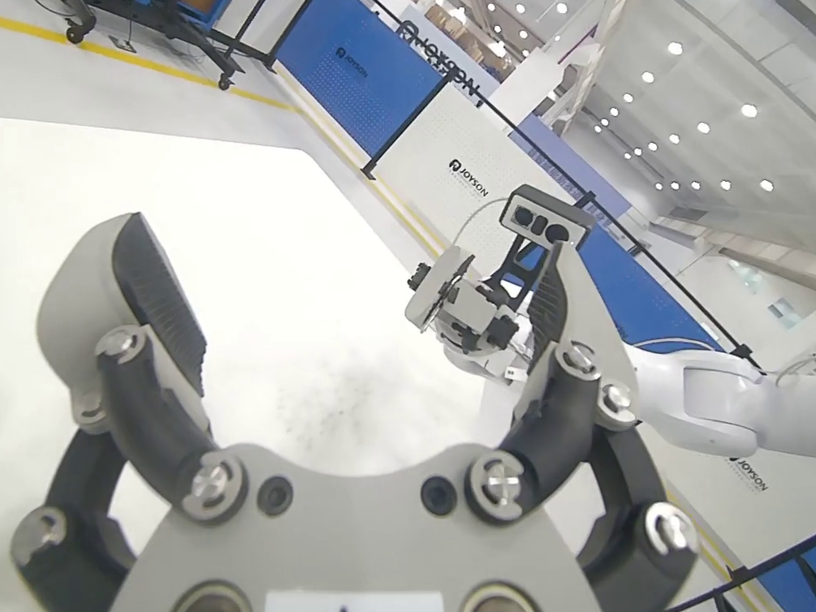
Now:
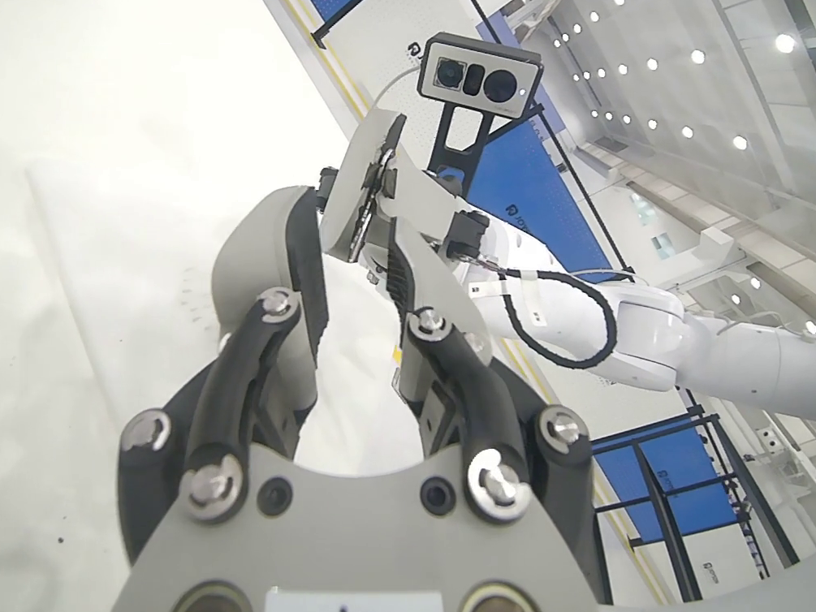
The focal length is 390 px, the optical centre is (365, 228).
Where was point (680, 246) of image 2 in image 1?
[804, 309]
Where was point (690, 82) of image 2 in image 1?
[750, 136]
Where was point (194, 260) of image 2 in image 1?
[278, 384]
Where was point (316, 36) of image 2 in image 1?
[365, 171]
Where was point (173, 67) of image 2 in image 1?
[254, 234]
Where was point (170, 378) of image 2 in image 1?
hidden
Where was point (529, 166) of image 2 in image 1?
[599, 252]
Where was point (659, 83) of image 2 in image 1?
[718, 143]
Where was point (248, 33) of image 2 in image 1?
[307, 193]
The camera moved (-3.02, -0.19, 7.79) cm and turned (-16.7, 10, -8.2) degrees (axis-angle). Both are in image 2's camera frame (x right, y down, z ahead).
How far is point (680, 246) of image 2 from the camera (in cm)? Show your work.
Match in image 1: (804, 309)
Lens distortion: too large to triangulate
Depth: about 521.2 cm
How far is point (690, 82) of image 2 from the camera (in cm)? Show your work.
Match in image 1: (750, 136)
Lens distortion: too large to triangulate
Depth: about 493.4 cm
